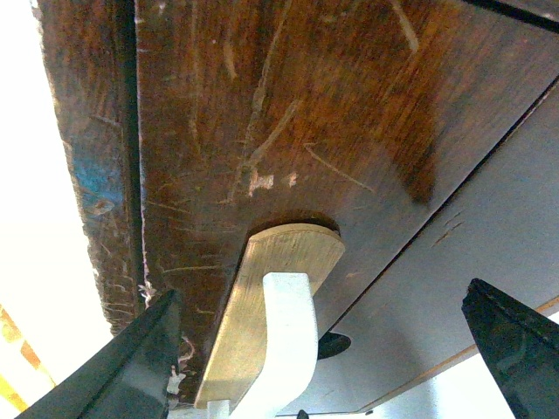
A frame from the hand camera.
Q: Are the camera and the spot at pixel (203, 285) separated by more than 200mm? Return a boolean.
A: False
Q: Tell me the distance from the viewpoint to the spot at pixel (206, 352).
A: 160mm
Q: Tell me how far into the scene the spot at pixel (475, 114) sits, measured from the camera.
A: 72mm
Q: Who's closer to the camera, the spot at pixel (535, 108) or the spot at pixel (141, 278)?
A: The spot at pixel (535, 108)
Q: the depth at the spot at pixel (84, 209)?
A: 85mm
